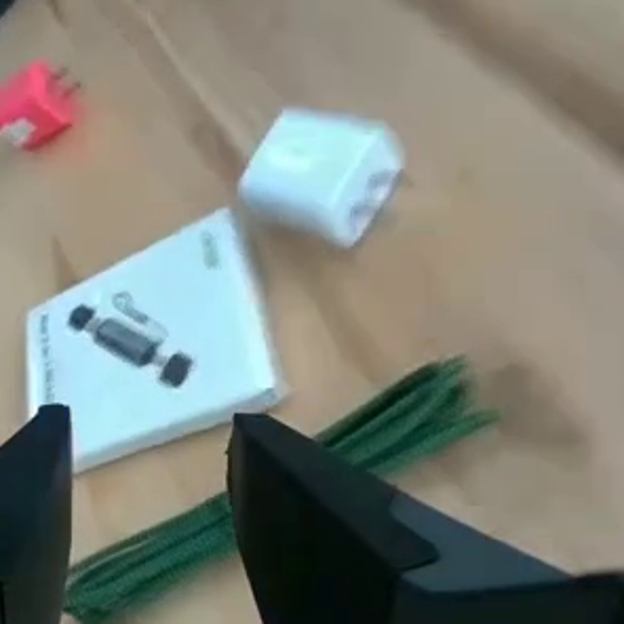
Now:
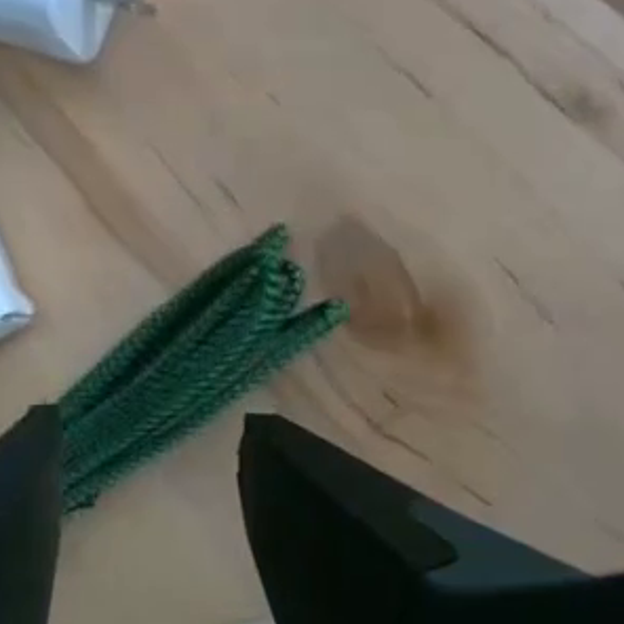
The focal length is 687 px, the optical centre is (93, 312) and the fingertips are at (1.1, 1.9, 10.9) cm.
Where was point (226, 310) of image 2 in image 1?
[414, 404]
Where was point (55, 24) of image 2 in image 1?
[331, 223]
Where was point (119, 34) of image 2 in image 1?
[370, 233]
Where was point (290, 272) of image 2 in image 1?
[463, 387]
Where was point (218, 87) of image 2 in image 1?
[433, 271]
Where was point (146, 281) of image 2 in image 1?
[365, 384]
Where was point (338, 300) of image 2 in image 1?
[494, 410]
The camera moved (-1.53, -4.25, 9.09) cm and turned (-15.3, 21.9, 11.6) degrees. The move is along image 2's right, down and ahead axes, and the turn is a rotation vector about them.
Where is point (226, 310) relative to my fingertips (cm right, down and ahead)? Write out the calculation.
Match in image 1: (414, 404)
Lens distortion: small
Corrected for the turn = (414, 404) rotated by (15.3, -21.9, -11.6) degrees = (125, 183)
Disparity in y = 183 − 310 = -127 px
Pixels from centre = 183 − 312 = -129 px
Depth = (focal length × move down − pixels from centre × move ahead) ÷ disparity = (687 × (-4.25) − (-129) × 9.09) ÷ (-127) = (-2919.75 − (-1172.61)) ÷ (-127) = -1747.14 ÷ (-127) = 13.8 cm
Right of the camera = (x − centre x) × depth ÷ focal length = (226 − 93) × 13.8 ÷ 687 = 2.7 cm
Down from the camera = (y − centre y) × depth ÷ focal length = (310 − 312) × 13.8 ÷ 687 = 0.0 cm
Offset = (right, down, depth) − fingertips = (2.7, 0.0, 13.8) − (1.1, 1.9, 10.9) = (1.6, -1.9, 2.9) cm
Would the fingertips close on that exact spot? no
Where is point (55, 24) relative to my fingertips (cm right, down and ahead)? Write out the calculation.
Match in image 1: (331, 223)
Lens distortion: small
Corrected for the turn = (331, 223) rotated by (15.3, -21.9, -11.6) degrees = (25, 12)
Disparity in x = 25 − 55 = -30 px
Pixels from centre = 25 − 93 = -68 px
Depth = (focal length × move right − pixels from centre × move ahead) ÷ disparity = (687 × (-1.53) − (-68) × 9.09) ÷ (-30) = (-1051.11 − (-618.12)) ÷ (-30) = -432.99 ÷ (-30) = 14.4 cm
Right of the camera = (x − centre x) × depth ÷ focal length = (55 − 93) × 14.4 ÷ 687 = -0.8 cm
Down from the camera = (y − centre y) × depth ÷ focal length = (24 − 312) × 14.4 ÷ 687 = -6.0 cm
Offset = (right, down, depth) − fingertips = (-0.8, -6.0, 14.4) − (1.1, 1.9, 10.9) = (-1.9, -7.9, 3.5) cm
Would the fingertips close on that exact spot? no
